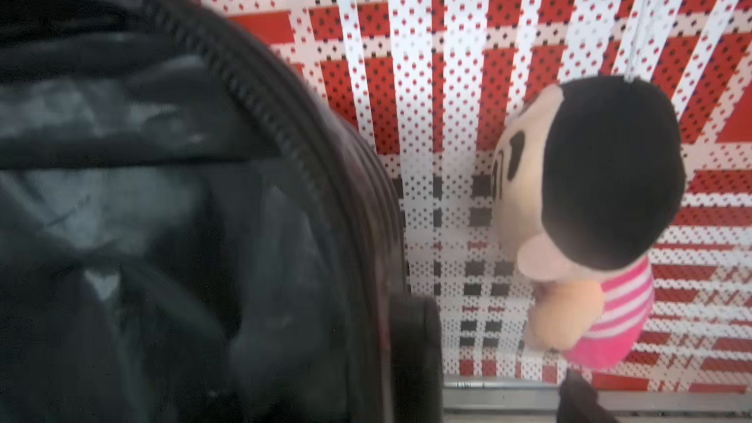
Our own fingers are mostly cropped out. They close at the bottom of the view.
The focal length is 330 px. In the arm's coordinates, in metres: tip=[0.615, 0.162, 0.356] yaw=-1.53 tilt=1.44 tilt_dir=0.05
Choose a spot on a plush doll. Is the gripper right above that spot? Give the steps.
Plush doll: pixel (600, 195)
Where the gripper would land: below the image
Error right in the image ≈ 0.100 m
Error up in the image ≈ 0.090 m
Image right, in the arm's axes = (cos(yaw), sin(yaw)) = (cos(-1.53), sin(-1.53)) = (0.041, -0.999)
Image up, in the arm's axes = (-sin(yaw), cos(yaw)) = (0.999, 0.041)
Move = error right · image right + error up · image up = 0.100 · (0.041, -0.999) + 0.090 · (0.999, 0.041) = (0.094, -0.096) m
Target = tip + move = (0.615, 0.162) + (0.094, -0.096) = (0.709, 0.066) m
Length of the move = √(0.094² + (-0.096)²) = 0.134 m
Lined up (within 0.02 m)? 0.134 ≥ 0.02, so no
